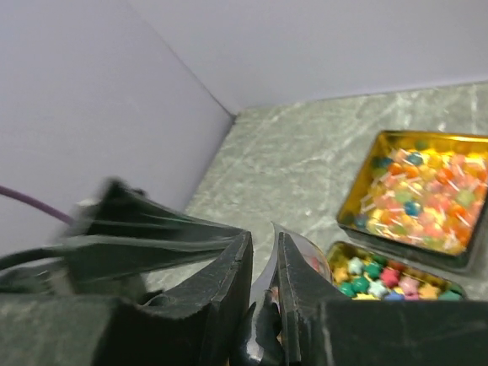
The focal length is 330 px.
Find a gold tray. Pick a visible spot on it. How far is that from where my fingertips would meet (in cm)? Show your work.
Where the fingertips would meet: pixel (264, 241), depth ≈ 14.9 cm
Gold tray: pixel (416, 202), depth ≈ 46.3 cm
Ahead = object depth - fingertip depth = 46.3 - 14.9 = 31.4 cm
Right of the fingertips ≈ 20.3 cm
Down from the fingertips ≈ -1.5 cm
Straight-line distance = √(ahead² + right² + down²) = √(31.4² + 20.3² + (-1.5)²) = 37.4 cm
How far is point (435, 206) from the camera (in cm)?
44.7
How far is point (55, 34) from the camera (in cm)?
57.1
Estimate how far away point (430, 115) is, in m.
0.547
